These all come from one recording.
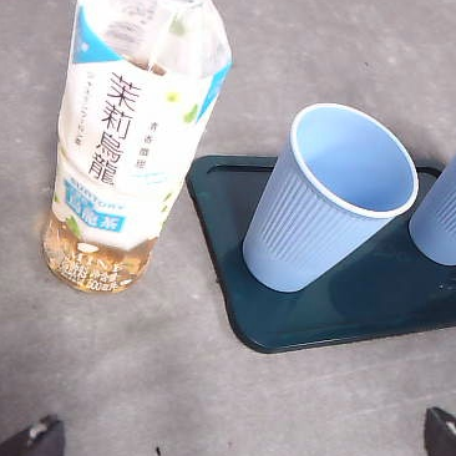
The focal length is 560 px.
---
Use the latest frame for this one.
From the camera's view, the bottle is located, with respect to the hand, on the left.
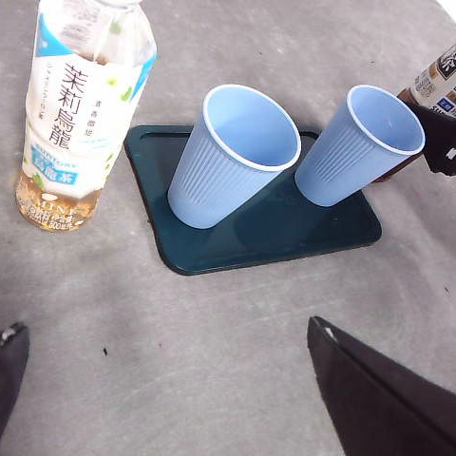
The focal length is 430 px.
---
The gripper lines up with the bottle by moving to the left.
